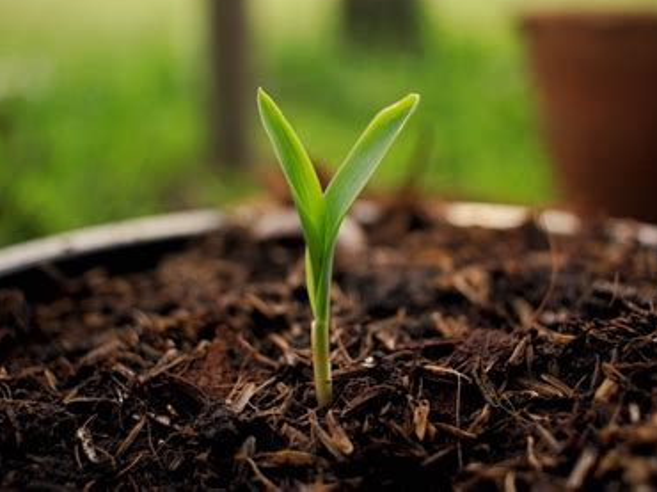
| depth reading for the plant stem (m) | 0.304 |
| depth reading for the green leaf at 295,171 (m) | 0.300 |
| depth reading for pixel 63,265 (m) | 0.389 |
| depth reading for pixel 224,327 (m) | 0.350 |
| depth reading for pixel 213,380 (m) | 0.326 |
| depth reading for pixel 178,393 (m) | 0.317 |
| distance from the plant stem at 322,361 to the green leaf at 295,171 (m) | 0.045 |
